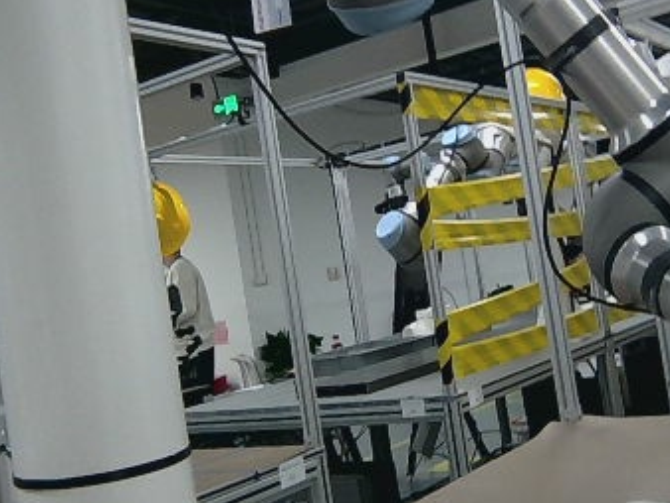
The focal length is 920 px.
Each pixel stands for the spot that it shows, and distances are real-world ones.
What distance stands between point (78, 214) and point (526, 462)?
980 mm

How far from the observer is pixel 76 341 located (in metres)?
0.638

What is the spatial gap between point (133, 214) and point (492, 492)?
2.608 feet

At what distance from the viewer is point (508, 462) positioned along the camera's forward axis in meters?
1.445

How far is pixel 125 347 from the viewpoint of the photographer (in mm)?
651

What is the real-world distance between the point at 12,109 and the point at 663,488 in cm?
90.8

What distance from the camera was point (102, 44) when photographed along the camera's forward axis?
26.20 inches

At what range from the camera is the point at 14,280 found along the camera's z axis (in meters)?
0.639

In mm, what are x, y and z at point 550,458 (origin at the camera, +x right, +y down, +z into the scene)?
(339, 327, 1426)

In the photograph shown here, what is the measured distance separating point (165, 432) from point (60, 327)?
0.105 m

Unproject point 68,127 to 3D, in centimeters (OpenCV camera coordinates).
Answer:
(-18.2, -8.5, 64.4)

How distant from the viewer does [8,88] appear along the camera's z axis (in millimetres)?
636

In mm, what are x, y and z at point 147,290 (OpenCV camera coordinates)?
(-134, 28, 674)

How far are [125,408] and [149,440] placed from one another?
0.028 meters

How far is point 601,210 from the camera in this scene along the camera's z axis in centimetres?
92.6

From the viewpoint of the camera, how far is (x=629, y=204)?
2.951ft

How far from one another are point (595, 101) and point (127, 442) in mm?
592

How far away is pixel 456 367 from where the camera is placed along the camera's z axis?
2623 millimetres
